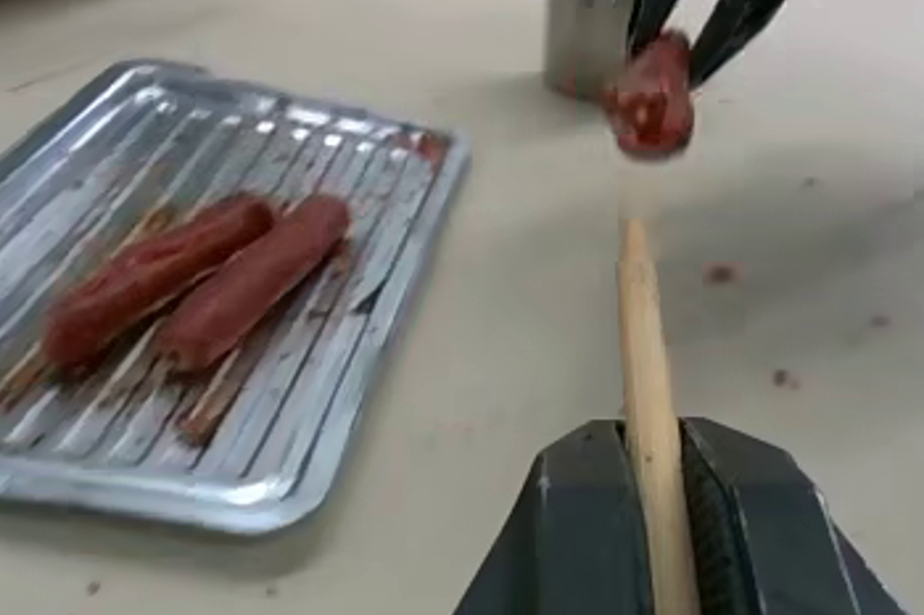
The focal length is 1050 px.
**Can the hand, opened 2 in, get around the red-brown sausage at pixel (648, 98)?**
yes

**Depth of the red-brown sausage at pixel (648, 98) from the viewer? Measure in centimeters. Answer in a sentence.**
The red-brown sausage at pixel (648, 98) has a depth from the camera of 30.7 cm.

